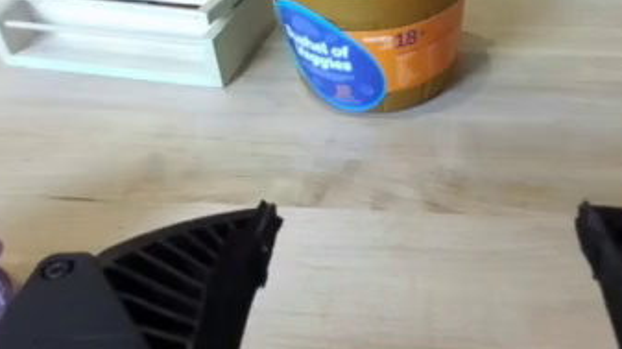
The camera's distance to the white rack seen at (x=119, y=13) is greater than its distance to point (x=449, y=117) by 7.3 cm.
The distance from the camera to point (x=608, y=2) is 56.8 cm.
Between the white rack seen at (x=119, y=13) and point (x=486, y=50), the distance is 28.4 cm.
